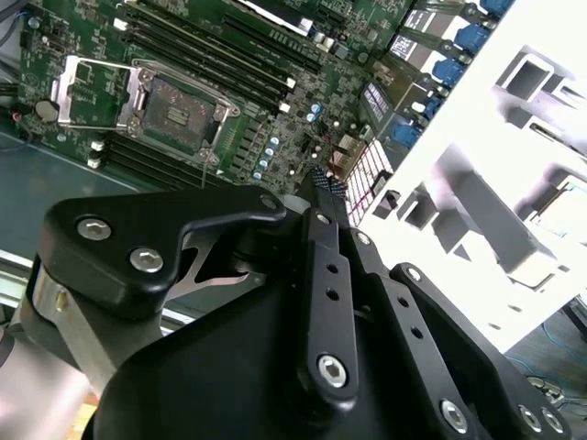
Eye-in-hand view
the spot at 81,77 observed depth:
32.9 centimeters
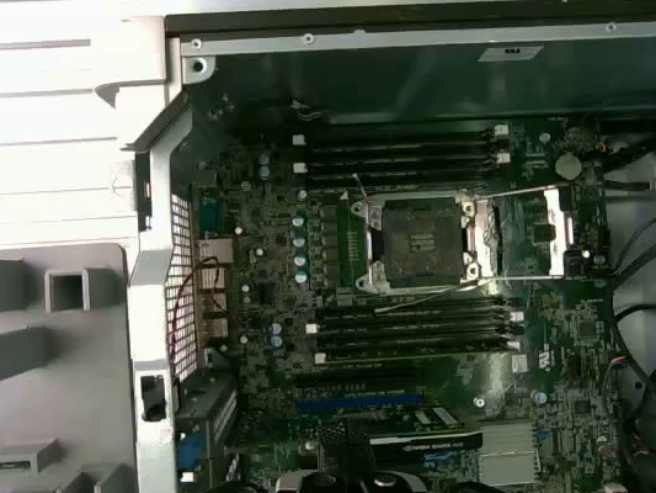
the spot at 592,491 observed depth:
36.5 centimeters
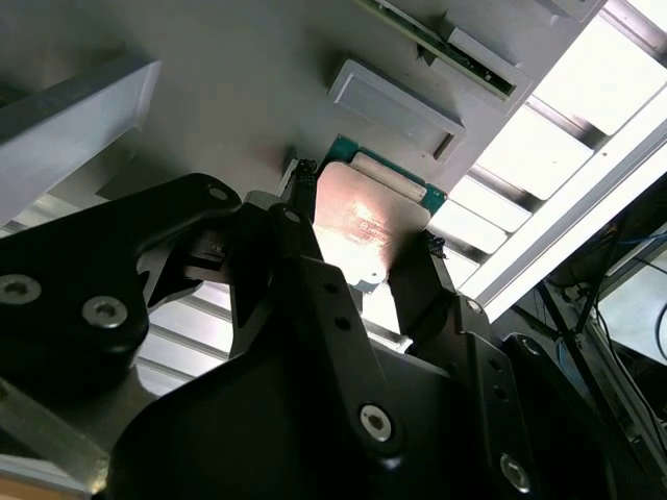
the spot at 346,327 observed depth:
8.0 centimeters
